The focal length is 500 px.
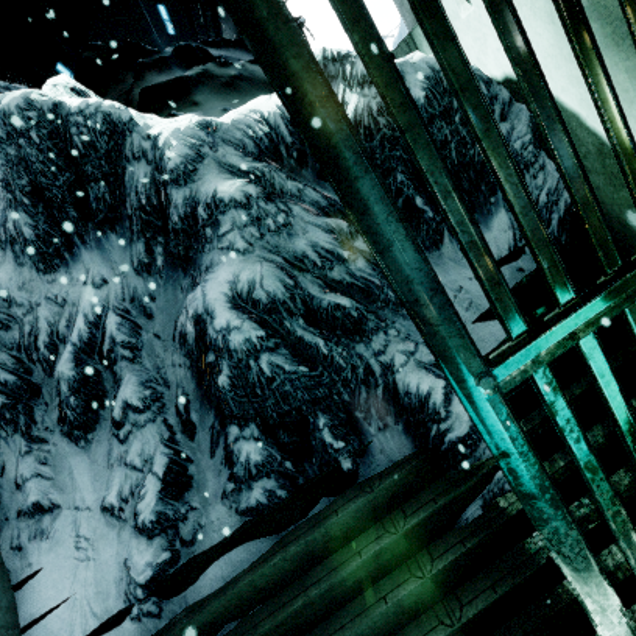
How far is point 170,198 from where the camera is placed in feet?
8.17

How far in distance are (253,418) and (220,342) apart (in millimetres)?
421

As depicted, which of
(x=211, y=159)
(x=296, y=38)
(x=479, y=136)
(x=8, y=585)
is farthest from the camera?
(x=8, y=585)

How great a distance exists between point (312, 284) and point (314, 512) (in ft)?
3.69

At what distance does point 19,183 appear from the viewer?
266cm

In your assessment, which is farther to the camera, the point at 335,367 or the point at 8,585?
the point at 8,585

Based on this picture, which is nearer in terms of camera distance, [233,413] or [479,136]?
[479,136]

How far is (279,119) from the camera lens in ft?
8.53

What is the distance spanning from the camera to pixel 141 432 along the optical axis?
260 centimetres

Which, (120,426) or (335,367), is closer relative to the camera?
(335,367)

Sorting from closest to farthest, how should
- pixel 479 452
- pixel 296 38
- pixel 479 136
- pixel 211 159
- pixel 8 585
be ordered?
pixel 296 38 < pixel 479 136 < pixel 479 452 < pixel 211 159 < pixel 8 585

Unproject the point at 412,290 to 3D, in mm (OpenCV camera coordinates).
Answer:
(232, -66, 1193)

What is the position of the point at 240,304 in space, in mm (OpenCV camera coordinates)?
(-334, -59, 2264)

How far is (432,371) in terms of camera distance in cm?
241

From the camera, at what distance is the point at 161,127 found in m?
2.56

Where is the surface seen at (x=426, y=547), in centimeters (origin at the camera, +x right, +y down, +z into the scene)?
(51, 106, 227)

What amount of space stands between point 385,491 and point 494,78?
7.56 ft

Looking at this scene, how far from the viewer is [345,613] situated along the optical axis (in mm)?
2232

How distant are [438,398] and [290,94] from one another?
5.32 feet

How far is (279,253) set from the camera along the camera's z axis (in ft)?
7.78

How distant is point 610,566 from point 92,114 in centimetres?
313

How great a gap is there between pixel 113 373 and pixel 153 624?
1.22m

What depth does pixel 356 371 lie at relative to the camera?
2.41 meters
